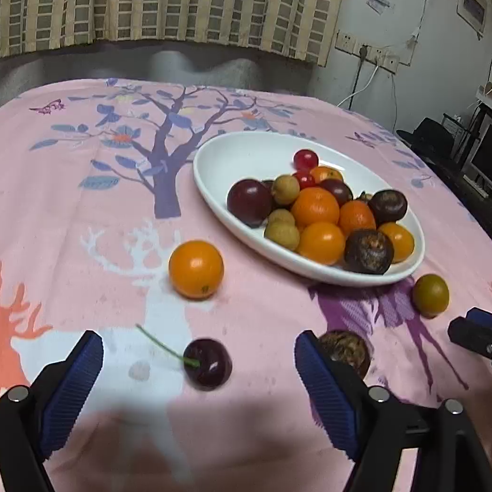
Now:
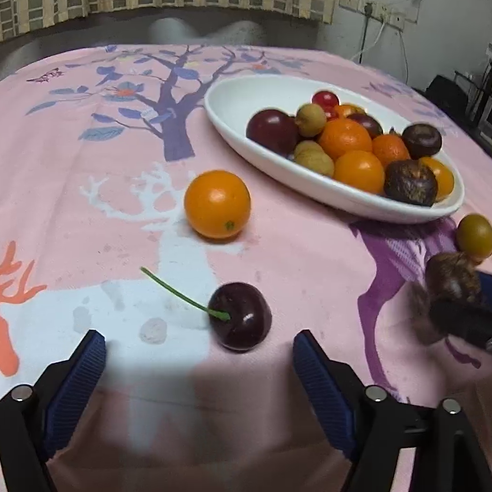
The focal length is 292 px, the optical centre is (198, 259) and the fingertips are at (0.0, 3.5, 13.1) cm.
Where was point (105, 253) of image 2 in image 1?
[102, 303]
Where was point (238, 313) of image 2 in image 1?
[206, 362]
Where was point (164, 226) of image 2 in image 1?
[151, 283]
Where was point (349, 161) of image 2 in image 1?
[314, 232]
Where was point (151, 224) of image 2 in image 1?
[140, 279]
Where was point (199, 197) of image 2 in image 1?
[181, 263]
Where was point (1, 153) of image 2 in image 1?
[6, 189]
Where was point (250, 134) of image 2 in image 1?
[229, 202]
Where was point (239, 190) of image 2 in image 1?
[214, 260]
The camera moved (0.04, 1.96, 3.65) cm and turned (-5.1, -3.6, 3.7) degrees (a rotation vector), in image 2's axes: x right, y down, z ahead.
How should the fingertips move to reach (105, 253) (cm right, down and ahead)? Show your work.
Match in image 1: (102, 303)
Lens distortion: too large to triangulate
Depth by eye ≈ 15.7 cm
Right of the camera = (x - centre x) * depth / focal length = (105 - 198) * 15.7 / 292 = -5.0 cm
Down from the camera = (y - centre y) * depth / focal length = (253 - 259) * 15.7 / 292 = -0.3 cm
From the fingertips = (right, down, depth) - fingertips = (-5.0, -0.3, 15.7) - (0.0, 3.5, 13.1) = (-5.0, -3.8, 2.6) cm
If I closed now, would that point be between the fingertips? no
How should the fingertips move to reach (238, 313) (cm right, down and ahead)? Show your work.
Match in image 1: (206, 362)
Lens distortion: too large to triangulate
Depth by eye ≈ 11.6 cm
Right of the camera = (x - centre x) * depth / focal length = (238 - 198) * 11.6 / 292 = 1.6 cm
Down from the camera = (y - centre y) * depth / focal length = (313 - 259) * 11.6 / 292 = 2.1 cm
From the fingertips = (right, down, depth) - fingertips = (1.6, 2.1, 11.6) - (0.0, 3.5, 13.1) = (1.6, -1.4, -1.5) cm
If I closed now, would that point be between the fingertips? maybe
